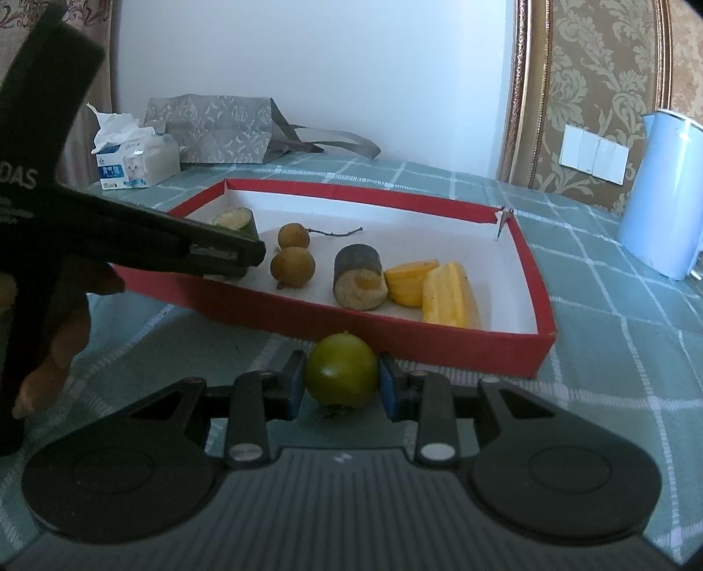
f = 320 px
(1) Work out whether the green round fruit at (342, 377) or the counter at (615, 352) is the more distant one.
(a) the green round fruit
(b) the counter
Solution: b
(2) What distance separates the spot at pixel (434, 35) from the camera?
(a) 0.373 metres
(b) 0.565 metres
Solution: b
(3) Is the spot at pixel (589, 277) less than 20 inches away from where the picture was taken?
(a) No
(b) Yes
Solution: b
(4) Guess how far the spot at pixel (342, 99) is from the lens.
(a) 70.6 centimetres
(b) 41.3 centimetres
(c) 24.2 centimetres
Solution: a
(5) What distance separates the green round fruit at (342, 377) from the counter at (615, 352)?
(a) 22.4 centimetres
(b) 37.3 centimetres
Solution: a
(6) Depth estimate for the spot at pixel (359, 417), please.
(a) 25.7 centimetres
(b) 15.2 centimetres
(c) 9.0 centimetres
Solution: b
